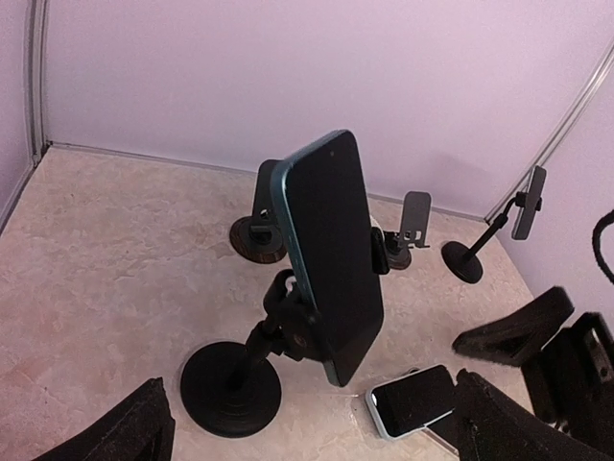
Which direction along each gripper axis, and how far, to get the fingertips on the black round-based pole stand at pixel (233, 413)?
left: 7.8 centimetres, down: 21.9 centimetres and forward: 13.4 centimetres
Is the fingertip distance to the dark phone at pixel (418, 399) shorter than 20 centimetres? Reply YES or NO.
NO
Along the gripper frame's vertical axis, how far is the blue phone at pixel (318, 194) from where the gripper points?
up: 3.3 centimetres
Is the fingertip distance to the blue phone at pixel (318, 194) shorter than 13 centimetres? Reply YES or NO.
YES
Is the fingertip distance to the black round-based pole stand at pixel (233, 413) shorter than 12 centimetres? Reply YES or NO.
NO
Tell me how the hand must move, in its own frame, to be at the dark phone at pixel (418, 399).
right: 14.5 centimetres, down: 28.3 centimetres and forward: 19.3 centimetres
